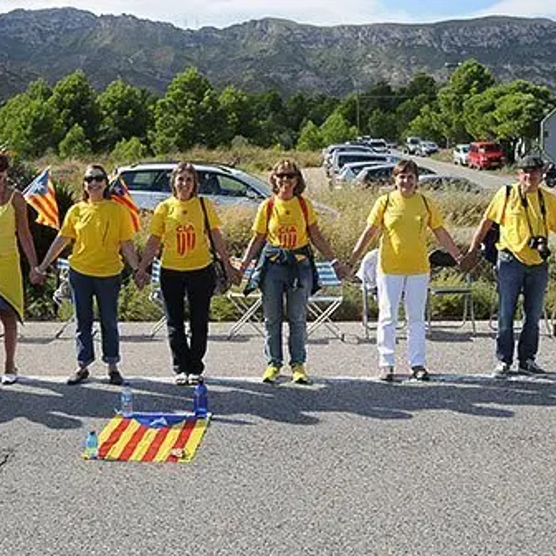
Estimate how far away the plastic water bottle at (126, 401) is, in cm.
699.6
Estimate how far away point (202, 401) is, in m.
7.066
